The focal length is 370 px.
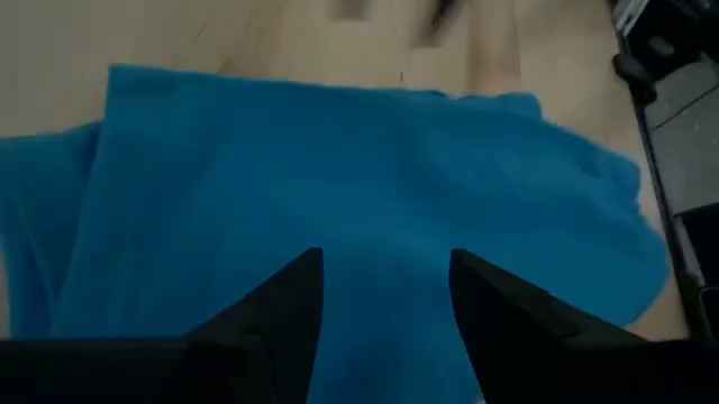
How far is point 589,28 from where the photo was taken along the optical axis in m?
0.37

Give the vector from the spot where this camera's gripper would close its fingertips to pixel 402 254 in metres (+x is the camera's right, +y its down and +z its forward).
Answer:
(0.007, 0.001, 0.046)

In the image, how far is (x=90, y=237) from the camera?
11.3 cm

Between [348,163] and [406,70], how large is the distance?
87mm

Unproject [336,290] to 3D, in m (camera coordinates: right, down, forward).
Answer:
(-0.010, 0.033, 0.142)

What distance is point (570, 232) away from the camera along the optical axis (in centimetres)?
20.0

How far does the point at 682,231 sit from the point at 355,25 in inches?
12.02

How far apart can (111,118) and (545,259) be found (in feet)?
0.67

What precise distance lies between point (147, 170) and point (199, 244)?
0.104 feet

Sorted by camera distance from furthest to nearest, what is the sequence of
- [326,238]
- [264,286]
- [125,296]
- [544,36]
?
[544,36]
[326,238]
[125,296]
[264,286]

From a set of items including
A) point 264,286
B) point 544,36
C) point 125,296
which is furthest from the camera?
point 544,36

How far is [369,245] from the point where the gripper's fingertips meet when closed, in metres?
0.04

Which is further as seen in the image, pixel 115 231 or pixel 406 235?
pixel 406 235

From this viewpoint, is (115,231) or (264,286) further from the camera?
(115,231)

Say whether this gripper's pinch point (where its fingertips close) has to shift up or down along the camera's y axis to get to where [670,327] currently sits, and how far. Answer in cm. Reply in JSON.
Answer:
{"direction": "down", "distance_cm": 6.3}

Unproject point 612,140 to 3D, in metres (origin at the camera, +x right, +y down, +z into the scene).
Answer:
(0.210, -0.055, 0.303)

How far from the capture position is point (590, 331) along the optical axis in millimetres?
61

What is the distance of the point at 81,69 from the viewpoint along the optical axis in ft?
0.44

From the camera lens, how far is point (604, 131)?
30.2 centimetres

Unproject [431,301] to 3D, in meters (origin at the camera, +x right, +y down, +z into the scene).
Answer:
(0.029, 0.040, 0.153)

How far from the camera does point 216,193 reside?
0.446ft

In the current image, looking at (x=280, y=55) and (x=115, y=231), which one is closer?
(x=115, y=231)

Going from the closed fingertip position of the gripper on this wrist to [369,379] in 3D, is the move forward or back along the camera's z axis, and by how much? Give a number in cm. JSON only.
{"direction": "forward", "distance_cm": 2.6}

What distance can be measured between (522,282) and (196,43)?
16.2 centimetres

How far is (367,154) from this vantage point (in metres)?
0.17

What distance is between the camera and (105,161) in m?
0.12

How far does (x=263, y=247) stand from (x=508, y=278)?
88 millimetres
